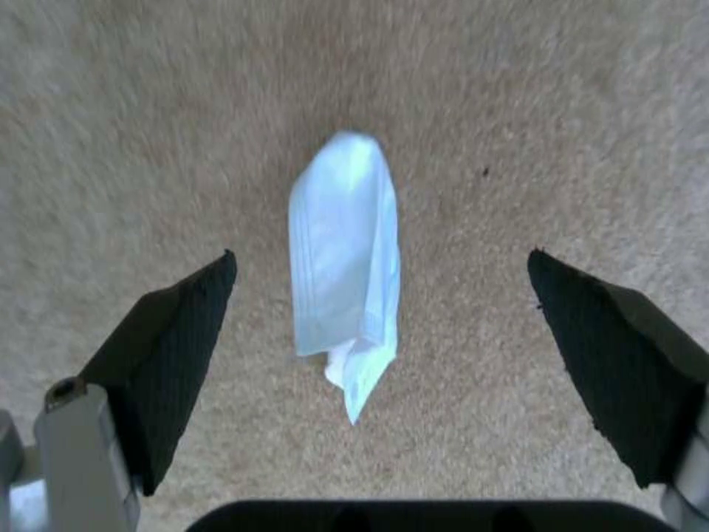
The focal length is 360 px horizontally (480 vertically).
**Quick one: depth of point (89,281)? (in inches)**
~7.5 inches

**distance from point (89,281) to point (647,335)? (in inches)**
~9.3 inches

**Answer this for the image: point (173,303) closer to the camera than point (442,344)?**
Yes

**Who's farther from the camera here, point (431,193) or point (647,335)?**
Point (431,193)

